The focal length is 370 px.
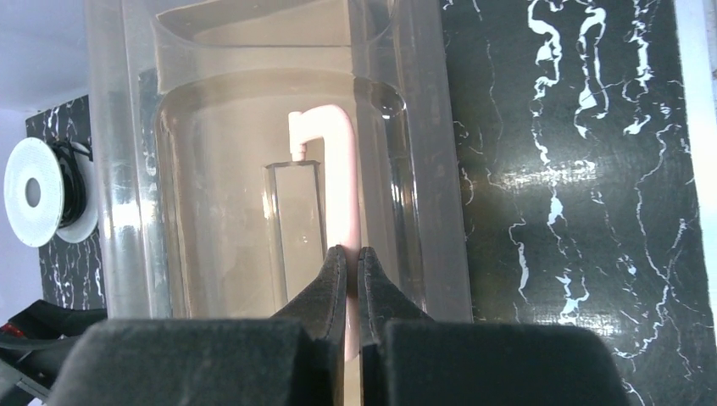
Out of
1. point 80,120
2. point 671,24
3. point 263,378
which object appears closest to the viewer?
point 263,378

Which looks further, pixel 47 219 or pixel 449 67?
pixel 47 219

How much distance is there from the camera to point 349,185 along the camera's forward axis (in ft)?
0.48

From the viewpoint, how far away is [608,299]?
34.7 centimetres

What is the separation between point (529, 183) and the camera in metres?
0.37

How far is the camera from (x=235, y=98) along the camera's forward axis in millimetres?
259

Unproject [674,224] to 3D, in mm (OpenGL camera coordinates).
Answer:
(282, -19, -324)

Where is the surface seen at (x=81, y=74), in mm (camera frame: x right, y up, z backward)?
(-478, 223, -630)

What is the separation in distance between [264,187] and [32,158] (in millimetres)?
670

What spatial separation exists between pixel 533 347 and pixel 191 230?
25.3cm

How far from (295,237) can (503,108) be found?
268 mm

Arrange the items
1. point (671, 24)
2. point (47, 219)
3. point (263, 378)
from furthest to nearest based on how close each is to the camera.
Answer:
1. point (47, 219)
2. point (671, 24)
3. point (263, 378)

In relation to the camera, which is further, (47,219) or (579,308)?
(47,219)

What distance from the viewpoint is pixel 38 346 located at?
346 millimetres

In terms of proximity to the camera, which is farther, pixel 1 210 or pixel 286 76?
pixel 1 210

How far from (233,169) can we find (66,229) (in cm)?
69.4

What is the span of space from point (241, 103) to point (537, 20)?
305 millimetres

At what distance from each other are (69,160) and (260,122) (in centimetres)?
64.1

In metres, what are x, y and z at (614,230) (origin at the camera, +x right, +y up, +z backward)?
(0.242, -0.026, -0.343)

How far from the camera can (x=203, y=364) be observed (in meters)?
0.03

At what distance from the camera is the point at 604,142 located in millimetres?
345

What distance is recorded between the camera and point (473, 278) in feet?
1.31

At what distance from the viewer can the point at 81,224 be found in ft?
2.32
